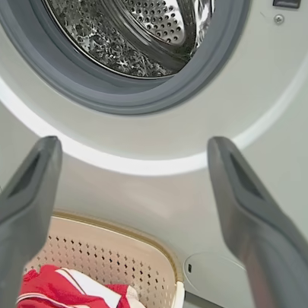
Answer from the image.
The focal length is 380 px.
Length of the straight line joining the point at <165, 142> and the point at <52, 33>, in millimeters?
approximately 198 mm
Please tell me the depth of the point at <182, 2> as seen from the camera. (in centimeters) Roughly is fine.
approximately 71 cm
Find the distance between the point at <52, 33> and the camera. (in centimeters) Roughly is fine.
approximately 46 cm
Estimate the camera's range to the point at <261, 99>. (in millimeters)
approximately 357 mm
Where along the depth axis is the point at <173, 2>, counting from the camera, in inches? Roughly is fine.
approximately 28 in
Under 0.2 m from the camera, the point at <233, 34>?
no
